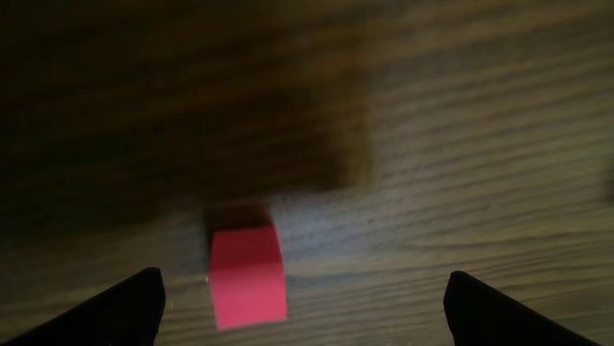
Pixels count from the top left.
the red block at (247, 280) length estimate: 35 mm
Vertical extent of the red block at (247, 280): 30 mm
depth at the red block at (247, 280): 104 mm
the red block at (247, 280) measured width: 24 mm
